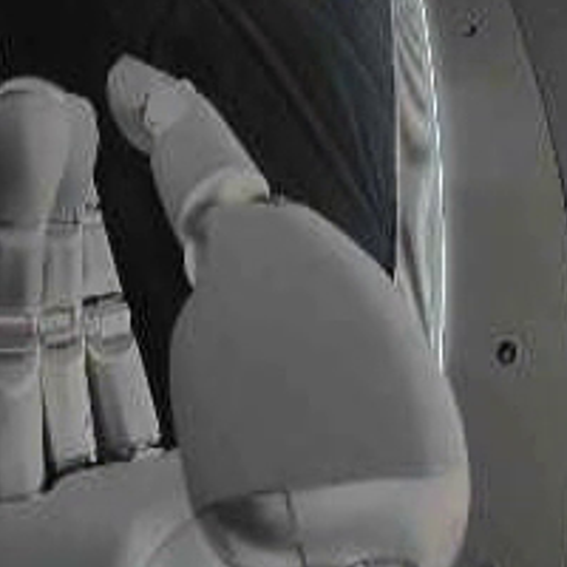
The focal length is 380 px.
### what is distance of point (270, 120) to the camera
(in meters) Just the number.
1.11

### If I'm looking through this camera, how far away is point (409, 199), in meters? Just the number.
2.06

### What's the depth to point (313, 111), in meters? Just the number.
1.34

